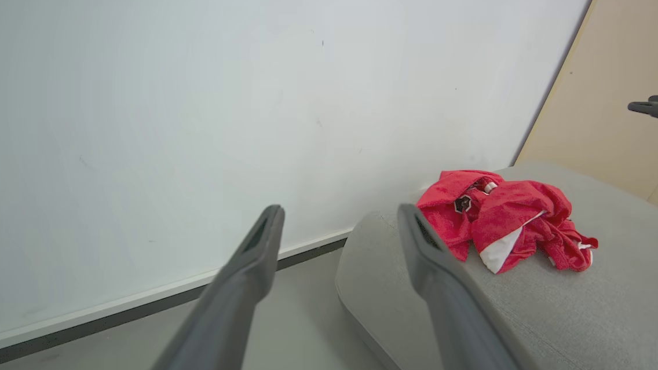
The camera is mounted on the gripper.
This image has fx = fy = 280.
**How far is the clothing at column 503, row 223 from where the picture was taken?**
0.406m

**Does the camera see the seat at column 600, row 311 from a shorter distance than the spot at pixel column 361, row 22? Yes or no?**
yes

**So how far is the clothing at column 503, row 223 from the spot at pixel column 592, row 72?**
1.204m

